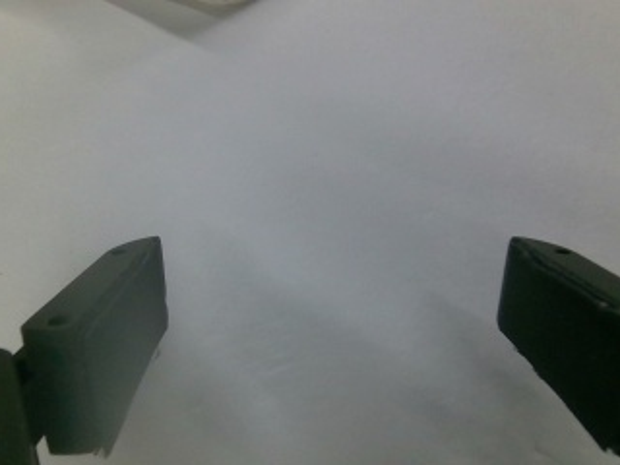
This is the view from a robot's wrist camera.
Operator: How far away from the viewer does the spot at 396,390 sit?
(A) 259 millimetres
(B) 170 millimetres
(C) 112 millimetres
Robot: (C)
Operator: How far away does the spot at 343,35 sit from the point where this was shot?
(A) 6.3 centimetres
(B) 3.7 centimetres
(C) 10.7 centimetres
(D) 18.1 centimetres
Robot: (D)
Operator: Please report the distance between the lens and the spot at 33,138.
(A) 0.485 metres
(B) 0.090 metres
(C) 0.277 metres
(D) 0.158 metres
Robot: (D)
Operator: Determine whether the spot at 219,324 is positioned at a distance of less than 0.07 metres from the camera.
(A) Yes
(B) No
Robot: (B)
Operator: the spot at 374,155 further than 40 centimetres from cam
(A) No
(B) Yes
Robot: (A)
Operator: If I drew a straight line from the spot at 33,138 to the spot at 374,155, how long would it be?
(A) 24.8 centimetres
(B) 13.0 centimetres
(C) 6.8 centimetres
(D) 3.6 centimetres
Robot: (B)
